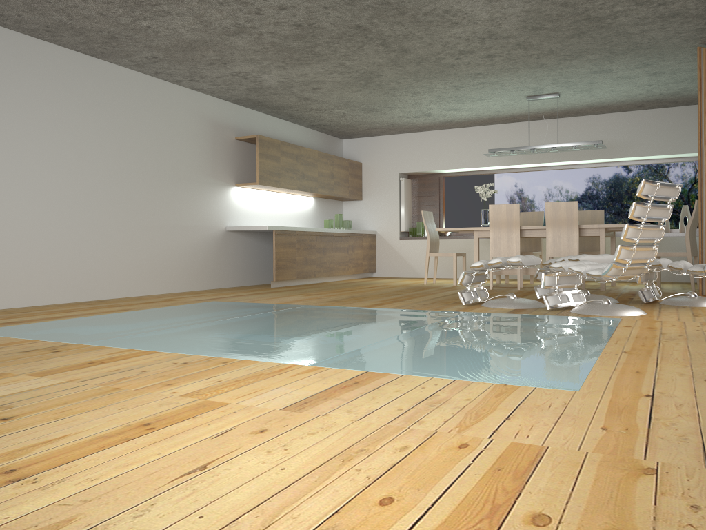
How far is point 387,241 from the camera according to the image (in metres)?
10.5

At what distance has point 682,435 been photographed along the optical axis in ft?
5.37

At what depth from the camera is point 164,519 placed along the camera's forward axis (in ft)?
3.78

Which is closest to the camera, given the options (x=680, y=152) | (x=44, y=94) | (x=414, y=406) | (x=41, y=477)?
(x=41, y=477)

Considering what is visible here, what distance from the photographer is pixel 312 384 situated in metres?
2.29

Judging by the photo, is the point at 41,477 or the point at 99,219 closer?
the point at 41,477

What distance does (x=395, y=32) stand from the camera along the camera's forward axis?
217 inches

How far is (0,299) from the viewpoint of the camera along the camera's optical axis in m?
5.27

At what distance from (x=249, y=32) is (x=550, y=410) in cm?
459

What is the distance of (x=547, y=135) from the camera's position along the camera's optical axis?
932 cm

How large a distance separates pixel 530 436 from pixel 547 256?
5.68 meters

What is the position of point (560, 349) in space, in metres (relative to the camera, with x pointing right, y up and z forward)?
(1.02, -0.51, 3.02)

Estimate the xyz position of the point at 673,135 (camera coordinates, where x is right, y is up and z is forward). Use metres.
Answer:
(4.49, 1.55, 8.55)

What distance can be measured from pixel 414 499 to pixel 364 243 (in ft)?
29.6

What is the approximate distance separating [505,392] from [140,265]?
5.38 meters

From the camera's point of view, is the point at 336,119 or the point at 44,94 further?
the point at 336,119

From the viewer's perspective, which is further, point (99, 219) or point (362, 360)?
point (99, 219)

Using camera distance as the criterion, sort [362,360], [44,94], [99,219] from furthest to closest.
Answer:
[99,219] > [44,94] > [362,360]

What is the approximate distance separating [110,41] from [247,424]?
5.02m

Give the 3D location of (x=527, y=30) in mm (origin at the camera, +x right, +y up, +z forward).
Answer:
(1570, 1938, 5491)

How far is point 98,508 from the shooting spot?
3.93 feet

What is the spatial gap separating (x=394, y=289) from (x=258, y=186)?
236 cm

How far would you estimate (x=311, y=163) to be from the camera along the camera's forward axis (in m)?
9.21
